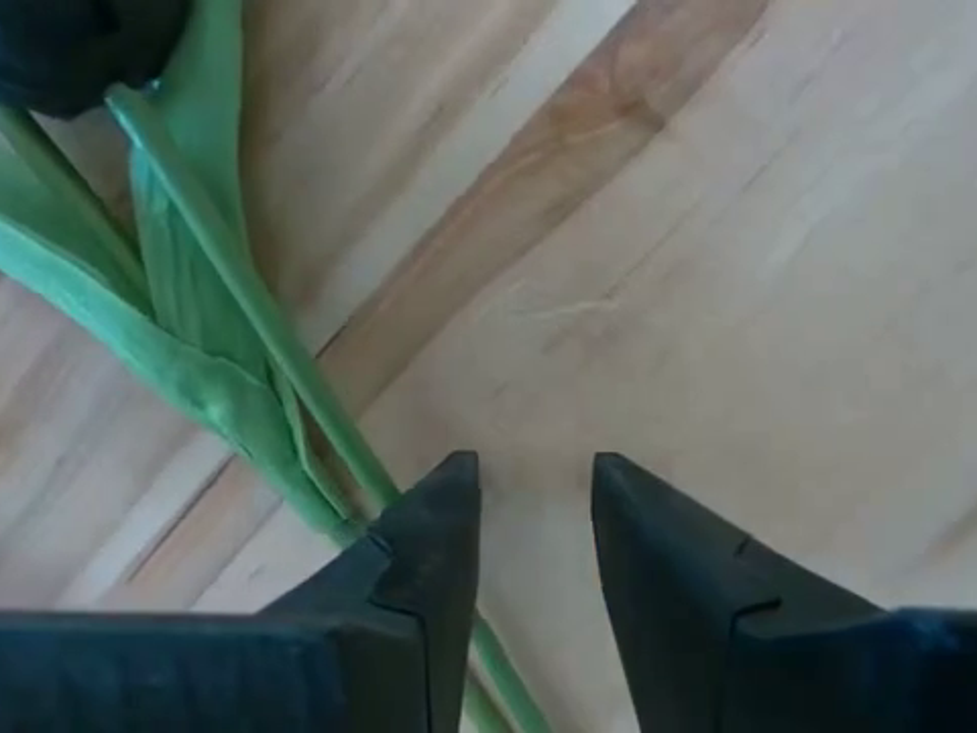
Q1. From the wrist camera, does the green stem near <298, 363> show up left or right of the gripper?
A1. left

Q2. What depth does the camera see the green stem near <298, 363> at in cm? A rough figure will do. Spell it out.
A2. ten centimetres

